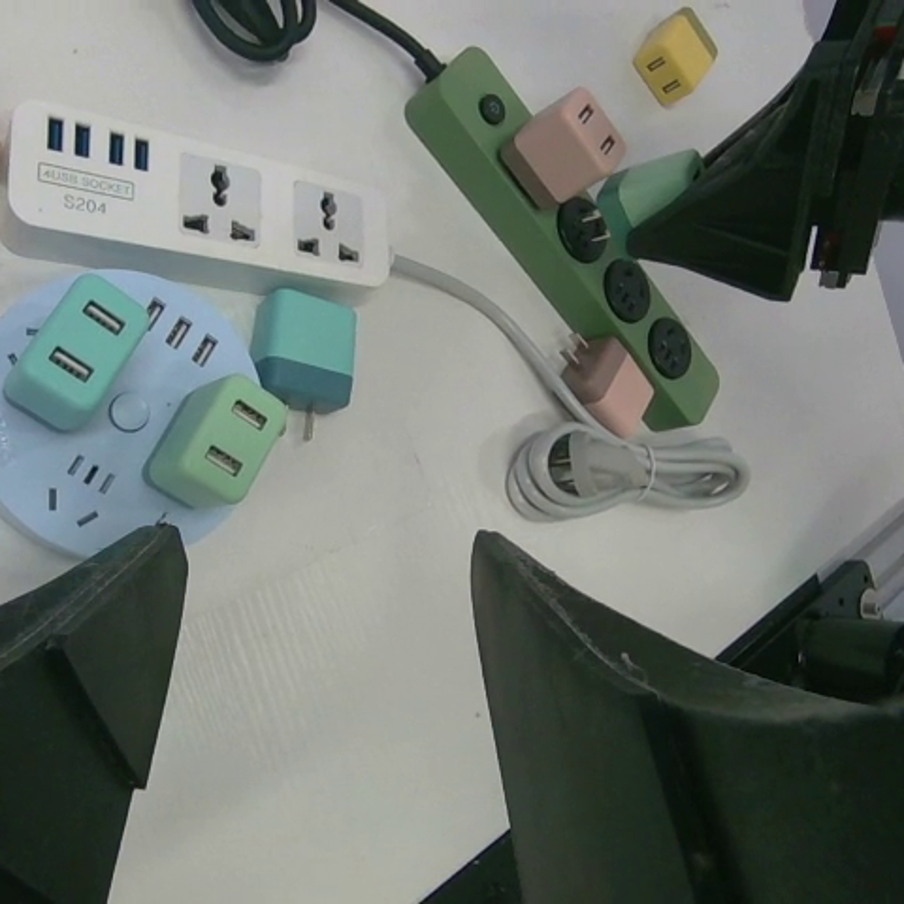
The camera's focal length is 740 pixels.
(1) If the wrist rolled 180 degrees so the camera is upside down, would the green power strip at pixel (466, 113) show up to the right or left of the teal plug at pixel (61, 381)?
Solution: Left
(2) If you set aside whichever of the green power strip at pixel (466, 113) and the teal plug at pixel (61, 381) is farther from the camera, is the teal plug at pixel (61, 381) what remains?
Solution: Yes
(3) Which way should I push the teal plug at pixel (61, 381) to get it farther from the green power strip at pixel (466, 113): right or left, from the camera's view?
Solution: Left
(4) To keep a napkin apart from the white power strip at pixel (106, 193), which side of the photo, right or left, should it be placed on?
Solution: Right
